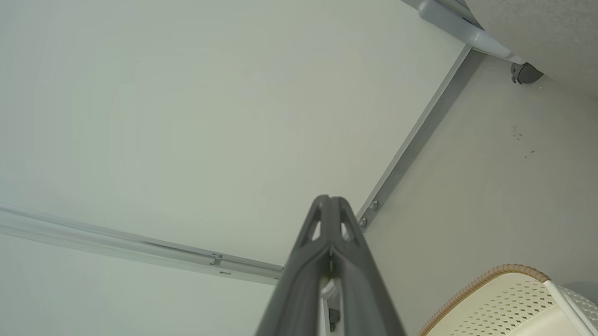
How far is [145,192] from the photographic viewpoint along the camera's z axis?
905 mm

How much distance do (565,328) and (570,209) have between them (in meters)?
0.184

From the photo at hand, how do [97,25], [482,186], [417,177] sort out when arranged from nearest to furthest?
[482,186] → [97,25] → [417,177]

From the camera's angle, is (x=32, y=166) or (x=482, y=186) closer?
(x=482, y=186)

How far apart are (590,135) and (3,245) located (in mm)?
1359

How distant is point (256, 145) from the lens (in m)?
0.829

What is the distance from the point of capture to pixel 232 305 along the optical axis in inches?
34.43

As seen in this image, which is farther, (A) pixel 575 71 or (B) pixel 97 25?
(B) pixel 97 25

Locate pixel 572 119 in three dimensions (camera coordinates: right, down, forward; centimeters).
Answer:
(47.5, -8.6, 45.5)

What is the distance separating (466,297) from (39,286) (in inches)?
38.82

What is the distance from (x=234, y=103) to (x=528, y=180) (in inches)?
26.83

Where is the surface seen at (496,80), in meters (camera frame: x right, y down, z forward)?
(0.470, -0.210, 0.649)

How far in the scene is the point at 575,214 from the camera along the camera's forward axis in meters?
0.408

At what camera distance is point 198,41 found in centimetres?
68.8

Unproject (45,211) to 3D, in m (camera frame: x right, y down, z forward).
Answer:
(-0.801, 0.138, 0.927)

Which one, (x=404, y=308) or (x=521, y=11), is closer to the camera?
(x=521, y=11)

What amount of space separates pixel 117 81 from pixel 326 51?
1.688 feet

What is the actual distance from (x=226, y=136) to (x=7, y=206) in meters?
0.736

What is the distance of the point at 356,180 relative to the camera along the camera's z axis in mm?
896

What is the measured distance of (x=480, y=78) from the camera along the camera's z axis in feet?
2.311

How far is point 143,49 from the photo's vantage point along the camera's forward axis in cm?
69.4

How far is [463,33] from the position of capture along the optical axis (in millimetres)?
656

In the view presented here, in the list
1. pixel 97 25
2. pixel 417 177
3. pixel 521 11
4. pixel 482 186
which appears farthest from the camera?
pixel 417 177
